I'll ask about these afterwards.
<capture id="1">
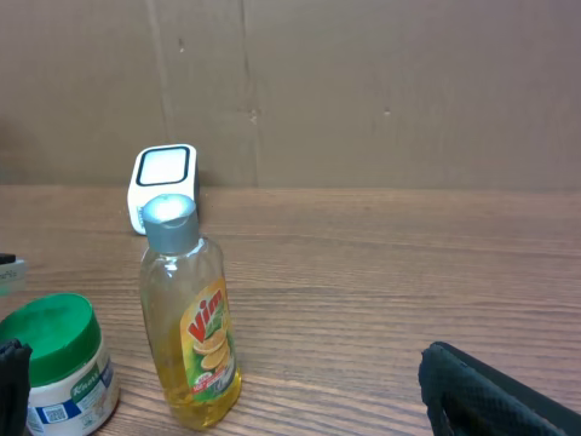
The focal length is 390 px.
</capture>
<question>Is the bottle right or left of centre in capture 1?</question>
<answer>Left</answer>
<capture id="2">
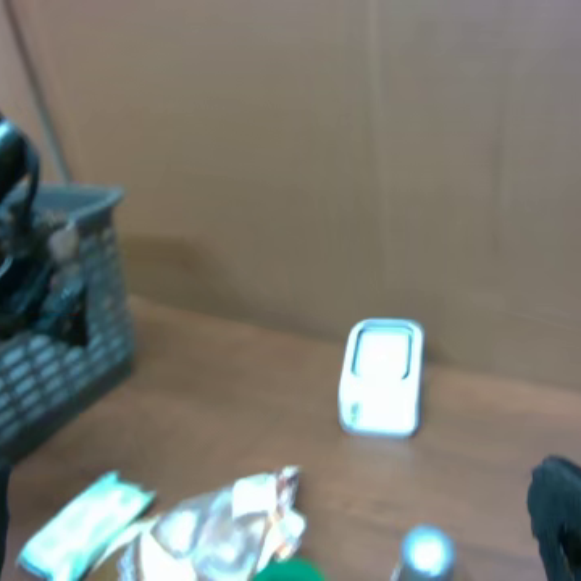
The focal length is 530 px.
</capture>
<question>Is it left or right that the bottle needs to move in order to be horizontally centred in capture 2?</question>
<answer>Left</answer>
